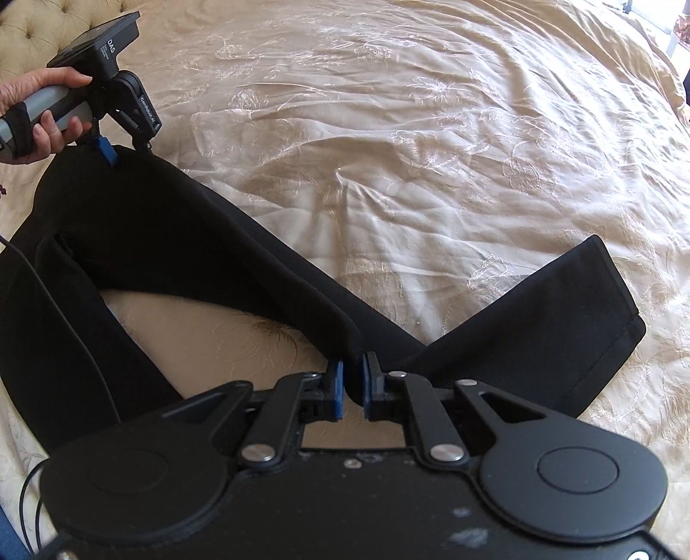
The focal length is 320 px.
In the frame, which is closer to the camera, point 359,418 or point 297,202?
point 359,418

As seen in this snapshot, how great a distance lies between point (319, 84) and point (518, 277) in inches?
11.78

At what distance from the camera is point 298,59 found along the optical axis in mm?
363

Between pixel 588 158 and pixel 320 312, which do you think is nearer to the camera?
pixel 320 312

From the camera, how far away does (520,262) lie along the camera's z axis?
208mm

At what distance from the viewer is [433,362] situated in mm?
152

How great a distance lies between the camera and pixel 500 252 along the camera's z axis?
8.41 inches

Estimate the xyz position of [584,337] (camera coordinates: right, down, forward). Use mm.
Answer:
(137, 32, 154)

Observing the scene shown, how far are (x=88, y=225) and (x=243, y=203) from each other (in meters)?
0.17

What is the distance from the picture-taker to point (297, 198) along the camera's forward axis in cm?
24.6

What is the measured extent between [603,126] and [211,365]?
514mm

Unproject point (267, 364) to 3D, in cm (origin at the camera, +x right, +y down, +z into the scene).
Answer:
(-5.4, 4.9, 18.6)

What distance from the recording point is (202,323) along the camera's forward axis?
201 mm

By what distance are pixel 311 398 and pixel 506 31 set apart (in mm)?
714

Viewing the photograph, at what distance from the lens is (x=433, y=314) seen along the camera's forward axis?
196 mm

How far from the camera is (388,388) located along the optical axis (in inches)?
3.91

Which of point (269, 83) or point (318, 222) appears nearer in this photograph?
point (318, 222)
